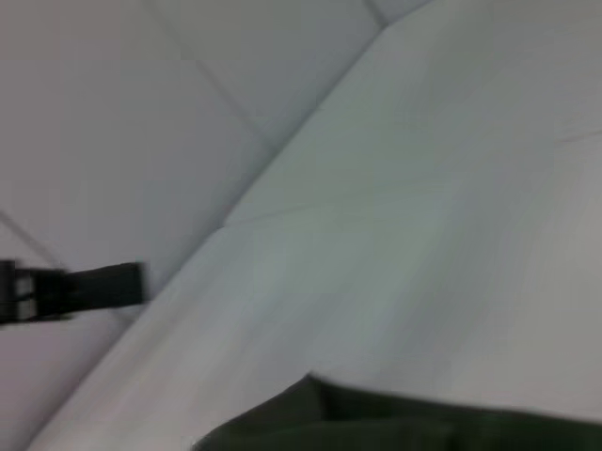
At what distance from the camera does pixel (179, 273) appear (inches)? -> Roughly 32.8 in.
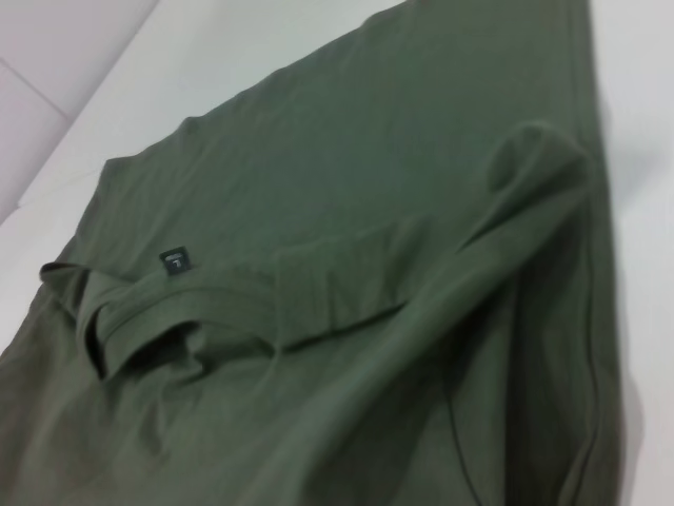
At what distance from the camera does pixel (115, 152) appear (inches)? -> Roughly 30.3 in.
